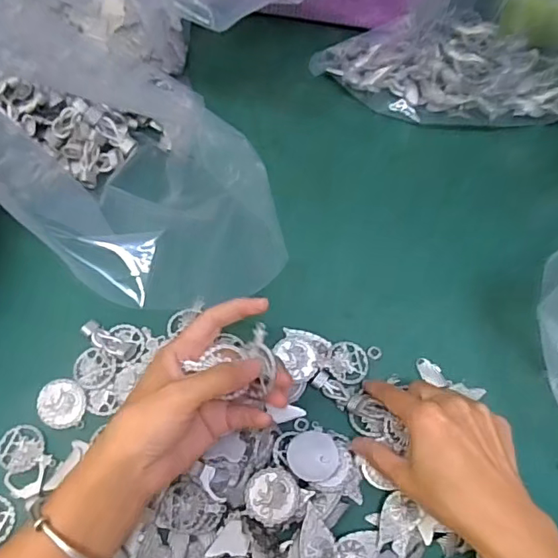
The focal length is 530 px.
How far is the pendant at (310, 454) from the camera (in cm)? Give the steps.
Opposite edges: (286, 457), (340, 457)
True size: about 4.0 cm
Size in pixels = 340 - 286 = 54 px
Distance from the camera = focal length * true size / size in pixels = 530 * 4.0 / 54 = 39.3 cm
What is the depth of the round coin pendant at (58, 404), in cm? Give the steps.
Opposite edges: (61, 379), (61, 430)
True size: about 3.9 cm
Size in pixels = 430 - 379 = 51 px
Distance from the camera = focal length * true size / size in pixels = 530 * 3.9 / 51 = 40.5 cm
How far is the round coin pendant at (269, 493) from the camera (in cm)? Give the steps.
Opposite edges: (272, 466), (272, 528)
True size: about 4.3 cm
Size in pixels = 528 - 466 = 62 px
Distance from the camera = focal length * true size / size in pixels = 530 * 4.3 / 62 = 36.8 cm
